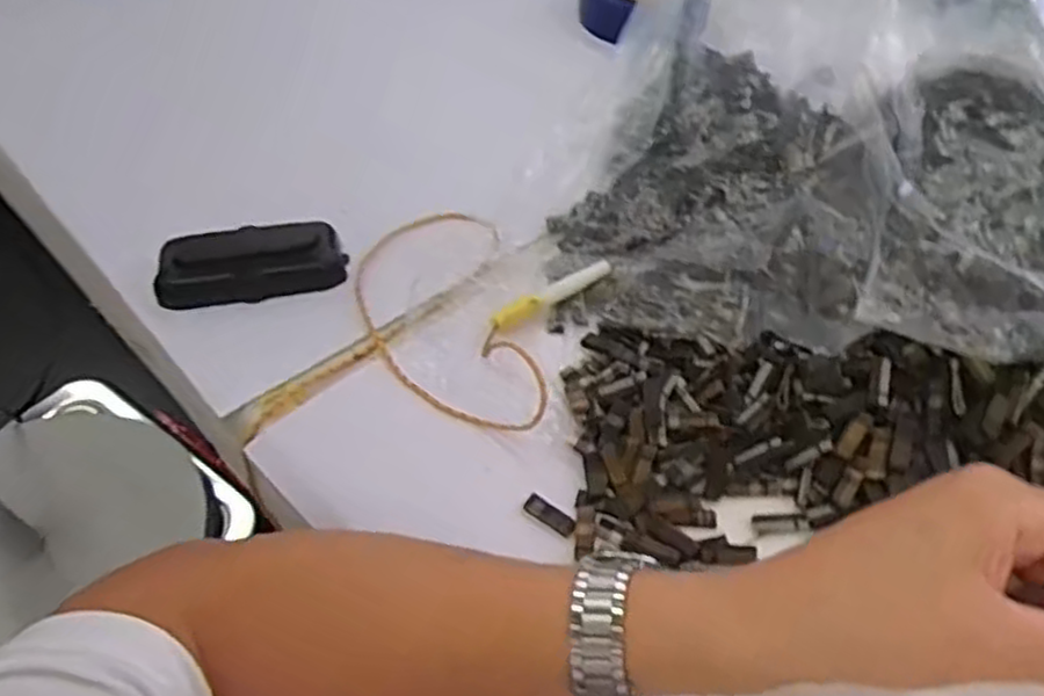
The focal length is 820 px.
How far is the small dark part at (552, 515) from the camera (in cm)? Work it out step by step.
Edge pixels: (526, 499), (573, 532)
Physical size across the line of sight ≈ 3.0 cm
Size in pixels = √((573 − 526)² + (532 − 499)²) = 57 px
Depth = focal length × physical size / size in pixels = 820 × 3.0 / 57 = 43.2 cm
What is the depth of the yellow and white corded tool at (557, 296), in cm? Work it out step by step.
Edge pixels: (492, 326), (609, 262)
Physical size across the line of sight ≈ 8.3 cm
Size in pixels = √((609 − 492)² + (326 − 262)²) = 133 px
Depth = focal length × physical size / size in pixels = 820 × 8.3 / 133 = 51.2 cm
